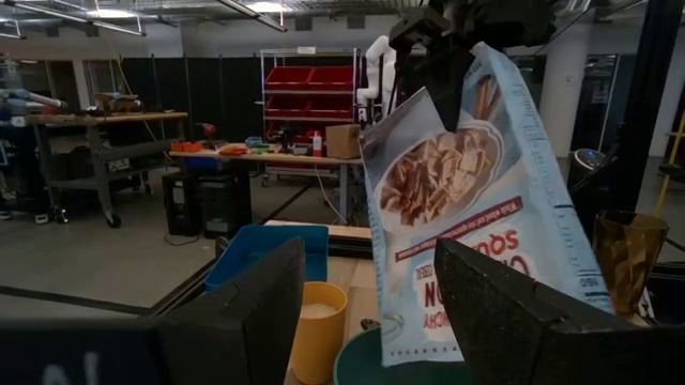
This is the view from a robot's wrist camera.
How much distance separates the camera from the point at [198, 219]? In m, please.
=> It's about 3.21 meters away.
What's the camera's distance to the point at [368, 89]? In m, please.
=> Close to 2.55 meters.
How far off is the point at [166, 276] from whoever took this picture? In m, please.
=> Looks like 2.50 meters.
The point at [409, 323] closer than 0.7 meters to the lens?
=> Yes.
